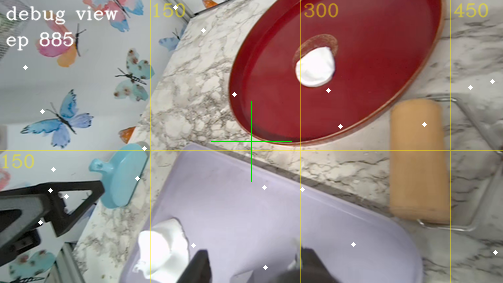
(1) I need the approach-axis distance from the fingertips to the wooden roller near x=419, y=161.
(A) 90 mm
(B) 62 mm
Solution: A
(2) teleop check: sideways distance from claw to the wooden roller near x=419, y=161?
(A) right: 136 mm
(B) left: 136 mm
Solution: A
